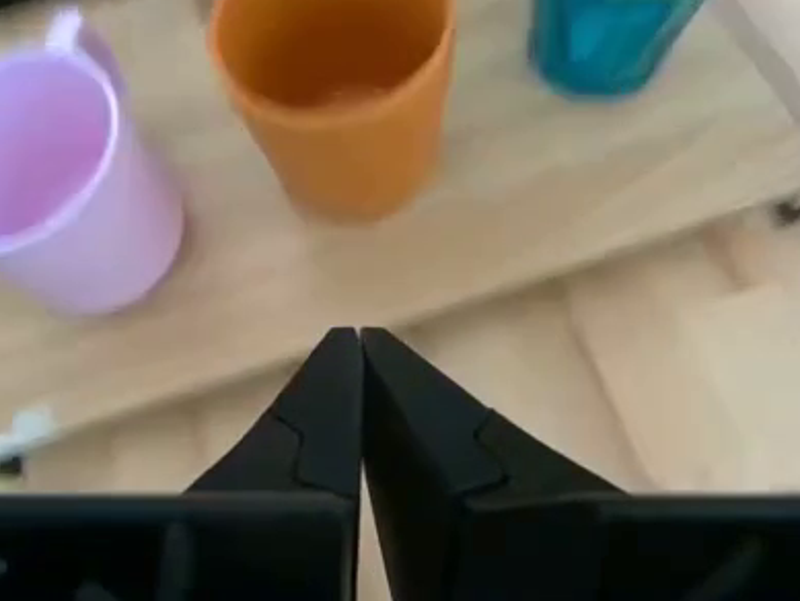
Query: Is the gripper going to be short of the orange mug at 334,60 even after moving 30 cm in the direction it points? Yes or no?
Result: No.
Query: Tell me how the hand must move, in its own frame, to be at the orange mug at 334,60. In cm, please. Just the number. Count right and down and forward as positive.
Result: (0.3, -2.7, 20.2)
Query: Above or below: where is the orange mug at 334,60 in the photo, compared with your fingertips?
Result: Above.
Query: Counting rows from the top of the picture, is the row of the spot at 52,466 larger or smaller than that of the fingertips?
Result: Larger.
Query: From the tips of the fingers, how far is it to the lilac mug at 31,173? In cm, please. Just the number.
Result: 21.8
